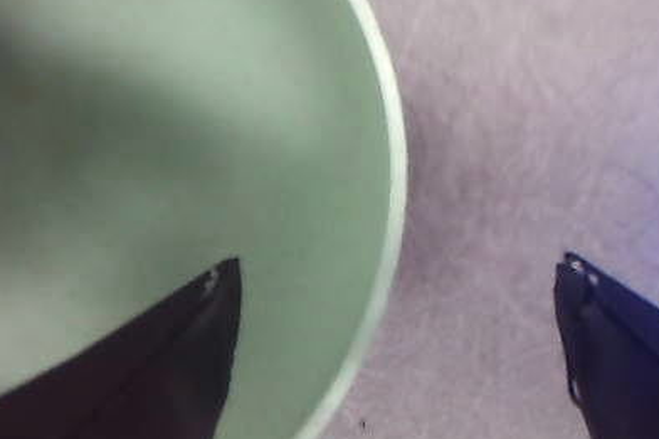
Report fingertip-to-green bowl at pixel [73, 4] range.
around 123 millimetres
